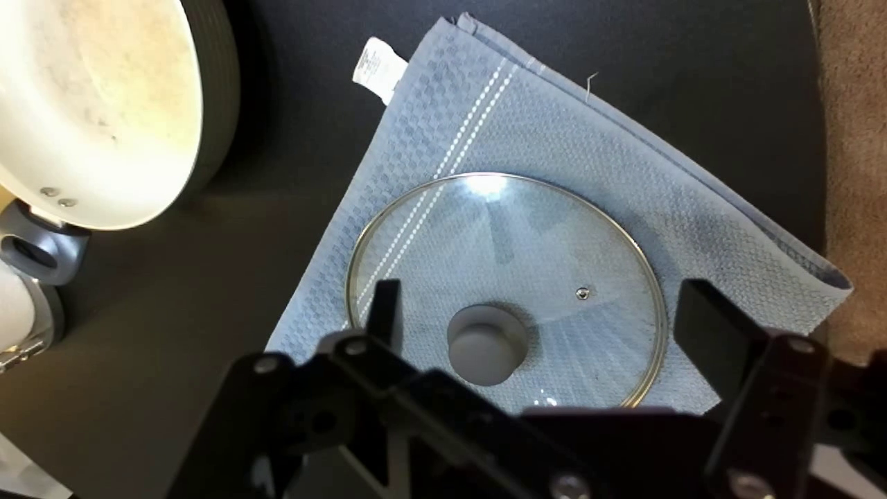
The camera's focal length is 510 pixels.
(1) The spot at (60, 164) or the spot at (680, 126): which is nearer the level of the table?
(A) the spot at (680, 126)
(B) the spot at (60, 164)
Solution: A
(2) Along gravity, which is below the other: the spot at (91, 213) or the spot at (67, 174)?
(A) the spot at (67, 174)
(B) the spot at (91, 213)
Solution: A
